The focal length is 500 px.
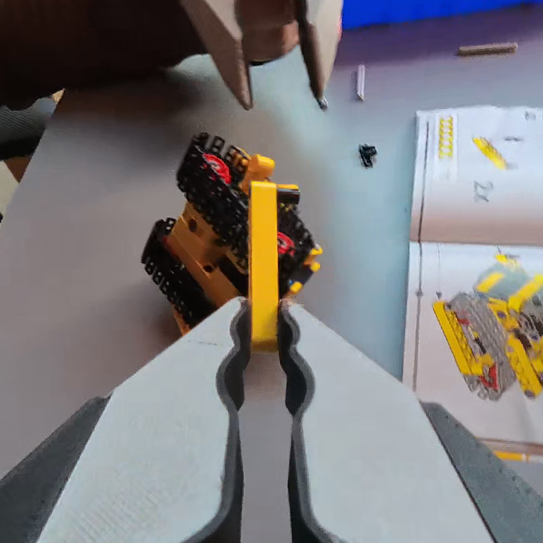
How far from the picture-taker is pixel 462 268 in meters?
0.243

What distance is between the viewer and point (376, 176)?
32.5 centimetres

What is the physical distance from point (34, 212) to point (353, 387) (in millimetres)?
307

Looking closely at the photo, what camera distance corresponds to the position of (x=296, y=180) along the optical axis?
13.10 inches

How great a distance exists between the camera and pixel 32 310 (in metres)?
0.282

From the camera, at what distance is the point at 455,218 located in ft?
0.914

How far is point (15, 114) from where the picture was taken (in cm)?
53.1

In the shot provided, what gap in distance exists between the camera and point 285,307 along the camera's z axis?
0.430 ft

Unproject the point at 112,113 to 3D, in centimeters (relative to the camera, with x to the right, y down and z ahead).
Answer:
(-12.4, -11.7, 41.8)

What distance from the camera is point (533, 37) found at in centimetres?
40.9

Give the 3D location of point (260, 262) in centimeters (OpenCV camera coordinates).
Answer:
(-0.3, -0.1, 15.6)

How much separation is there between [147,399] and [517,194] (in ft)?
0.812

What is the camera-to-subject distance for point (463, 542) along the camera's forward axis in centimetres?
6.5

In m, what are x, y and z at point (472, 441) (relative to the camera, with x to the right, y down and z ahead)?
(0.035, 0.030, 0.083)
